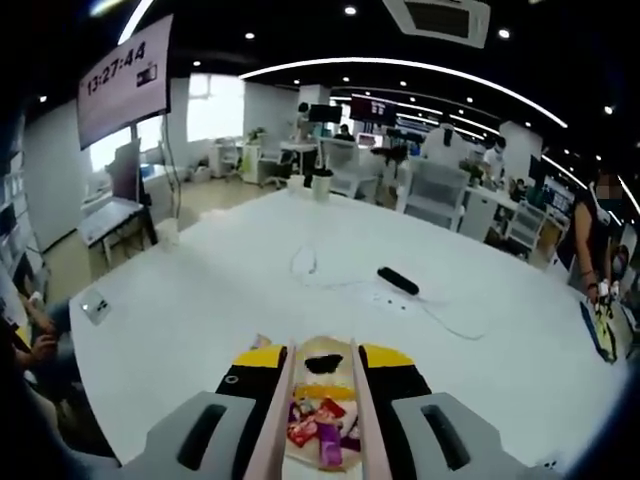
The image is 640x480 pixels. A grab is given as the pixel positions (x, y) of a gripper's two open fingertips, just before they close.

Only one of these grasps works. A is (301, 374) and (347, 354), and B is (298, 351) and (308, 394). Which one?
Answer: A

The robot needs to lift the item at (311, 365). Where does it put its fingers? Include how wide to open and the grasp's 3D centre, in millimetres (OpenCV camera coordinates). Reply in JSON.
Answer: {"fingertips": [[322, 354], [331, 382]], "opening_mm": 49, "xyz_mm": [4, 173, 270]}

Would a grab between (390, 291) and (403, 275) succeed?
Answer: Yes

